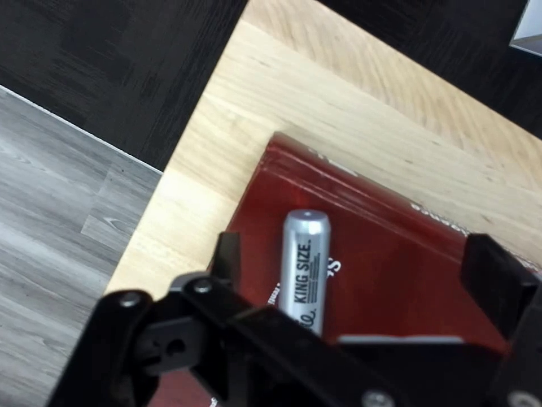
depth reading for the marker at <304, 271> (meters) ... 0.18
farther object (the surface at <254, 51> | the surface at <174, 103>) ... surface at <174, 103>
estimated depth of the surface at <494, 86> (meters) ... 1.08
